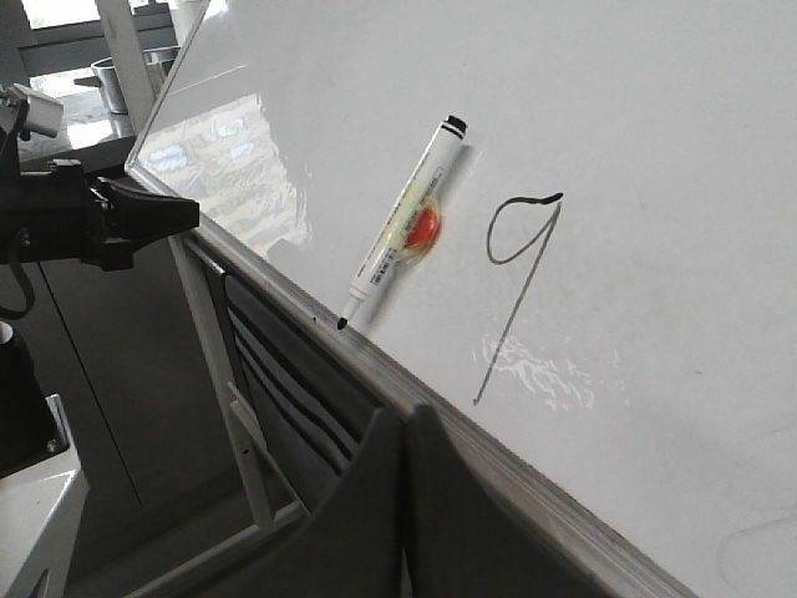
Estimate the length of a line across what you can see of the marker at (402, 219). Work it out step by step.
Physical size ≈ 14.4 cm
Endpoints: (341, 329), (459, 119)
Size in the image = √((459 − 341)² + (329 − 119)²) = 241 px
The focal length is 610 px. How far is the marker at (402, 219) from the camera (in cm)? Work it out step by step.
Depth = focal length × physical size / size in the image = 610 × 14.4 / 241 = 36.4 cm
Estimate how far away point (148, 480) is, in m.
1.191
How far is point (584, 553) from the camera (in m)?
0.236
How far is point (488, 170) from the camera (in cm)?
34.3
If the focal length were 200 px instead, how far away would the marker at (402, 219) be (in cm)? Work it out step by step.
Depth = focal length × physical size / size in the image = 200 × 14.4 / 241 = 12.0 cm
